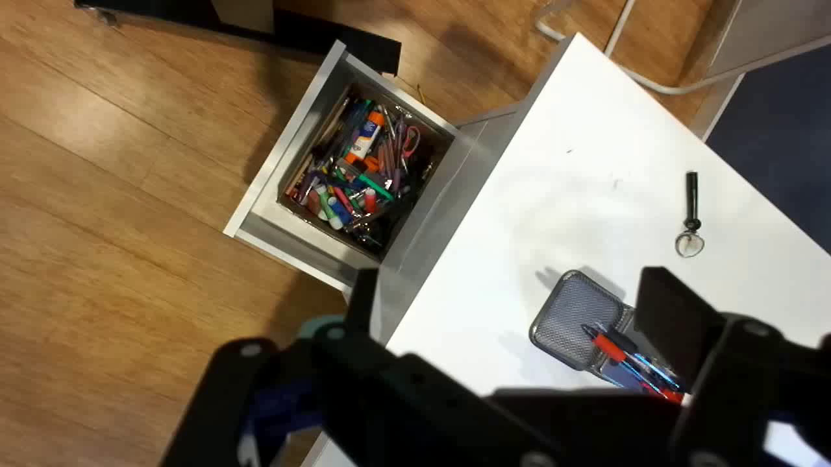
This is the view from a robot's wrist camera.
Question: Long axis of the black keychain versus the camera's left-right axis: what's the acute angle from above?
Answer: Roughly 89 deg.

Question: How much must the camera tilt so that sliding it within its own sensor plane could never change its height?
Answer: Roughly 16 deg.

